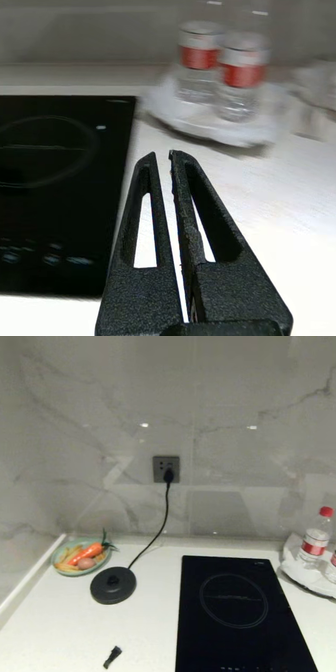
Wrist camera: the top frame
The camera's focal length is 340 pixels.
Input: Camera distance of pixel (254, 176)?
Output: Around 49.3 cm
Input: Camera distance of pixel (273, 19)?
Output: Around 63.7 cm
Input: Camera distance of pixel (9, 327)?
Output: Around 31.1 cm
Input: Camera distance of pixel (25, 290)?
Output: Around 33.7 cm
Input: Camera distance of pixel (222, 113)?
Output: Around 56.3 cm
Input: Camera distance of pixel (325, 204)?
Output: Around 45.4 cm
